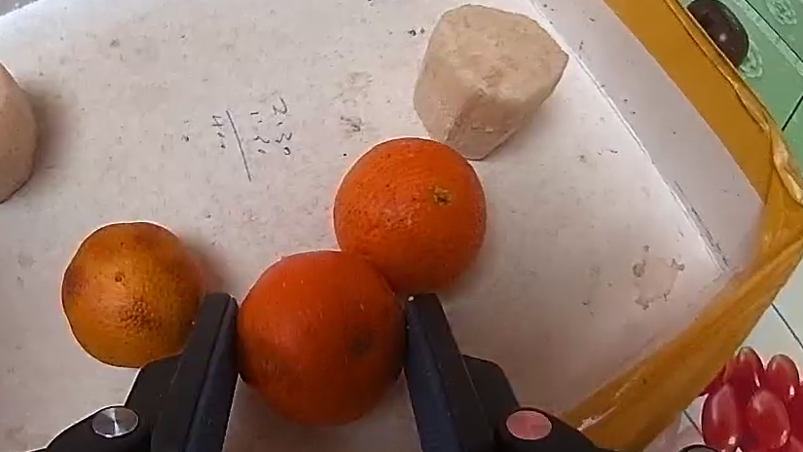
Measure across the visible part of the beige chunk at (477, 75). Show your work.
Physical size: about 3.1 cm
Opposite edges: (427, 46), (535, 109)
Size in pixels = sqrt((535 - 427)^2 + (109 - 46)^2) = 125 px
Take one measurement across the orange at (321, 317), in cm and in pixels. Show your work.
Physical size: about 3.4 cm
Opposite edges: (321, 251), (321, 424)
Size in pixels = 424 - 251 = 173 px
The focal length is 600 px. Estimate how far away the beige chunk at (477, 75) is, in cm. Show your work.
Distance from the camera = focal length * physical size / size in pixels = 600 * 3.1 / 125 = 14.9 cm
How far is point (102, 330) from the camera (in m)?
0.114
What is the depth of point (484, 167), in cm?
15.9
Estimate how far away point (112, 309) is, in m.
0.113
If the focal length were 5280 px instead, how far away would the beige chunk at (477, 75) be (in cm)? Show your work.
Distance from the camera = focal length * physical size / size in pixels = 5280 * 3.1 / 125 = 130.9 cm
